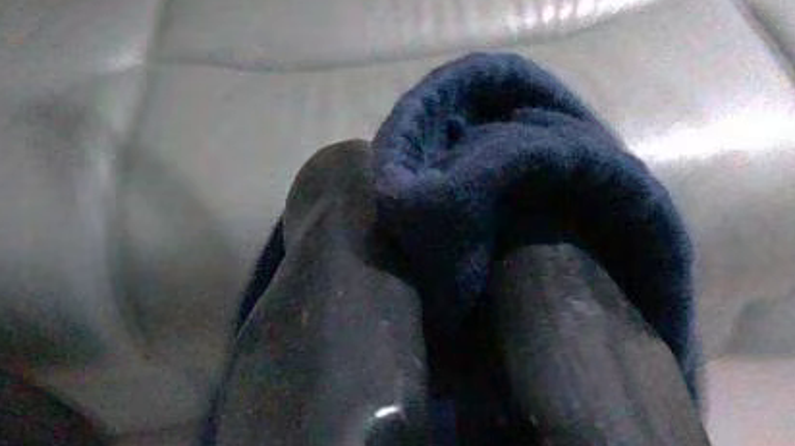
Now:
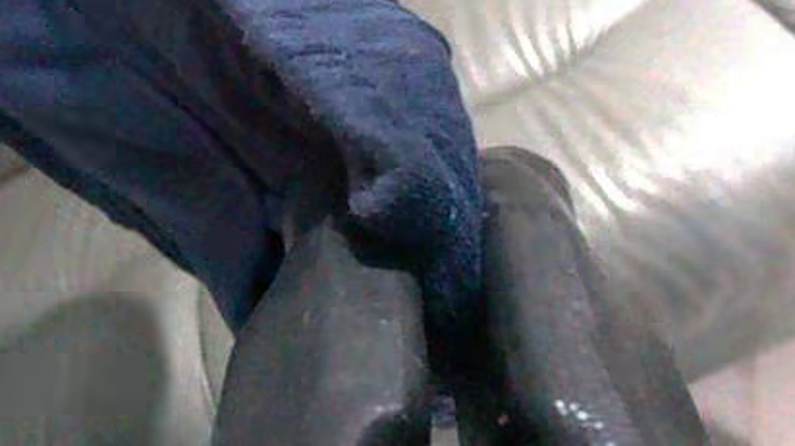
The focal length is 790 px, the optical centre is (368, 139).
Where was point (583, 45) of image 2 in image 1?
[584, 18]
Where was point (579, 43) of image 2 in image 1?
[581, 15]
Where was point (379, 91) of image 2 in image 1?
moved
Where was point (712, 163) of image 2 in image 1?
[679, 163]
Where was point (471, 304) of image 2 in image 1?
on the gripper
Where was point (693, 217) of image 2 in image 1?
hidden
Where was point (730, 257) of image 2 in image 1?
hidden
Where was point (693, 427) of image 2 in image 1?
on the gripper
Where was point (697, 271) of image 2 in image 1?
hidden
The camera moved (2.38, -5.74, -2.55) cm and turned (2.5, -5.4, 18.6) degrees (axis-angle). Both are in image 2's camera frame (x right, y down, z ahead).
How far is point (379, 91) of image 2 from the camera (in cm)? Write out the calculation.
Same point in image 1: it moved, so can't triangulate
Depth by eye ≈ 7.8 cm
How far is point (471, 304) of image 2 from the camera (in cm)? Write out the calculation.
Same point in image 1: it moves with the camera, so can't triangulate
Depth by eye ≈ 6.9 cm
